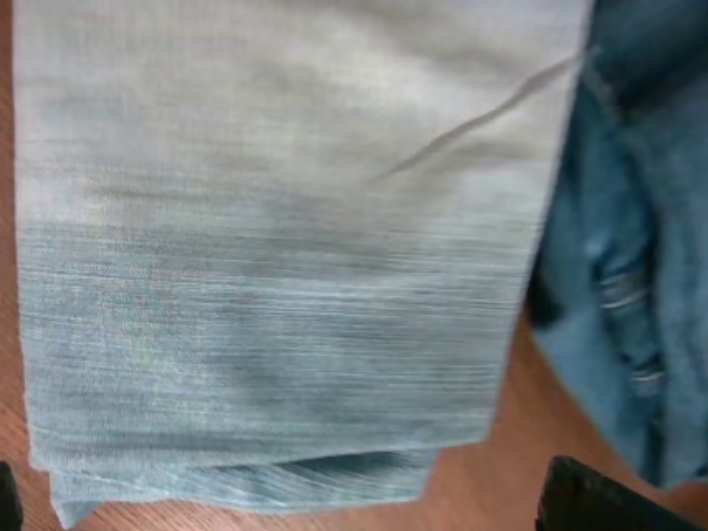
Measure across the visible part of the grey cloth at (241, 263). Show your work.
Actual span ≈ 15.6 cm
Edge pixels: (19, 263), (528, 263)
Span in pixels = 528 - 19 = 509 px
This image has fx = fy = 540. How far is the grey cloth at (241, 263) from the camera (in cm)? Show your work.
Distance = focal length × actual span / span in pixels = 540 × 15.6 / 509 = 16.6 cm
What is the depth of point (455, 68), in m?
0.15
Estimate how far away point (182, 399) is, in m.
0.17
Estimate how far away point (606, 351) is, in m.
0.23
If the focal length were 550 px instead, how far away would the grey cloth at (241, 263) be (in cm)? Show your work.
Distance = focal length × actual span / span in pixels = 550 × 15.6 / 509 = 16.9 cm
